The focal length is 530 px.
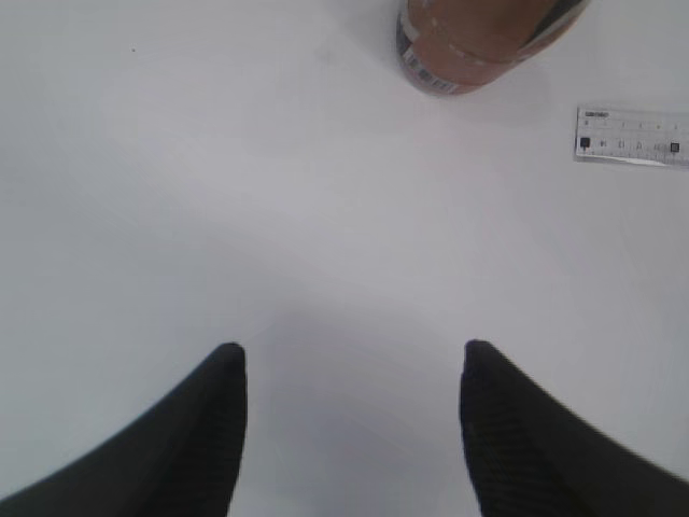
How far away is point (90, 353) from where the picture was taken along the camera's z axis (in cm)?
25.0

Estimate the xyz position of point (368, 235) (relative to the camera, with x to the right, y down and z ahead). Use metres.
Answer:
(0.012, -0.003, 0.269)

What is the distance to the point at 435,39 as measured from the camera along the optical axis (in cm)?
21.7

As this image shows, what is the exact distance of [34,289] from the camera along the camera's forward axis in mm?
245

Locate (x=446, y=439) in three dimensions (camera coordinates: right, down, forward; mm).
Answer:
(53, 104, 280)

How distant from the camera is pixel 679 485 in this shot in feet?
0.222

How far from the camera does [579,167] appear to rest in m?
0.287

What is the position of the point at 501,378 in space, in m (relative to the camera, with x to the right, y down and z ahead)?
(0.029, 0.025, 0.099)

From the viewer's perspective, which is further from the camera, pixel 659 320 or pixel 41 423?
pixel 659 320

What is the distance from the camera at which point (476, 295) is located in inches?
11.02

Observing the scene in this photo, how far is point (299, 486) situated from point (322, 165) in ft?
0.530

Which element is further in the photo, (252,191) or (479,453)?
(252,191)

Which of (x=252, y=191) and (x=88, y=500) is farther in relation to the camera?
(x=252, y=191)

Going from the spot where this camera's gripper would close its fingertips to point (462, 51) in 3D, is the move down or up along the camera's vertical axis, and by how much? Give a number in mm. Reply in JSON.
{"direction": "up", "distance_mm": 107}

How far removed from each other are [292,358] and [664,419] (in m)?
0.213

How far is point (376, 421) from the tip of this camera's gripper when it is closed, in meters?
0.165

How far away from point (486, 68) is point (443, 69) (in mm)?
21

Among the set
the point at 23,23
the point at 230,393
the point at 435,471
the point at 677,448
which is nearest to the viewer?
the point at 230,393

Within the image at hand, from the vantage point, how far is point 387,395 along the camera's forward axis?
0.274m

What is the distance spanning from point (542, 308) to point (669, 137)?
0.117 meters

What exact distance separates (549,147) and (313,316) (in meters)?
0.153

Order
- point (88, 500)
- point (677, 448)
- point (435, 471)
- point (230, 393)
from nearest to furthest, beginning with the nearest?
1. point (88, 500)
2. point (230, 393)
3. point (435, 471)
4. point (677, 448)

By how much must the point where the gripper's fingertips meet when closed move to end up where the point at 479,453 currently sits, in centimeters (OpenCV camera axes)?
(2.5, 1.1, -1.4)

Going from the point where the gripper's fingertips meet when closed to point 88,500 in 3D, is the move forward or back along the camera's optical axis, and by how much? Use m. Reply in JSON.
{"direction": "back", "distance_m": 0.057}

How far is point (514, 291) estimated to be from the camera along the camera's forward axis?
28.3cm

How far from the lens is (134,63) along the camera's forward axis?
248mm

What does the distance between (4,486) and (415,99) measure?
0.269 m
